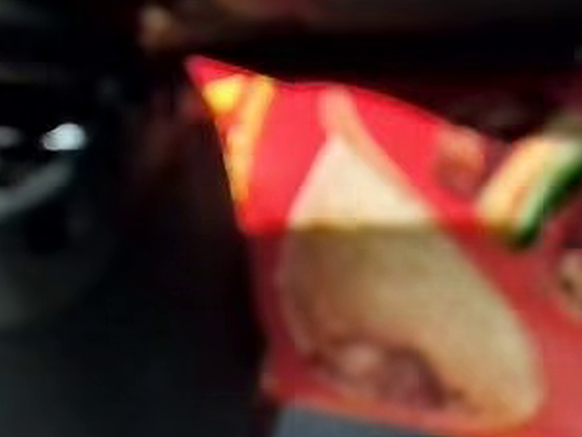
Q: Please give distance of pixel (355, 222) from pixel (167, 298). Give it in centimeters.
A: About 2.4 cm.
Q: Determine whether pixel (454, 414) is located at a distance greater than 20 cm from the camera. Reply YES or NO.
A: NO.
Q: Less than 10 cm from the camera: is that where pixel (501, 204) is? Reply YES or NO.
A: YES.
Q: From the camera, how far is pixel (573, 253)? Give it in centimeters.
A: About 6.7 cm.
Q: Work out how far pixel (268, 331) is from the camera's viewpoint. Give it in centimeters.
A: About 8.6 cm.
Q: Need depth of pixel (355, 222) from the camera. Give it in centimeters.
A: About 7.7 cm.
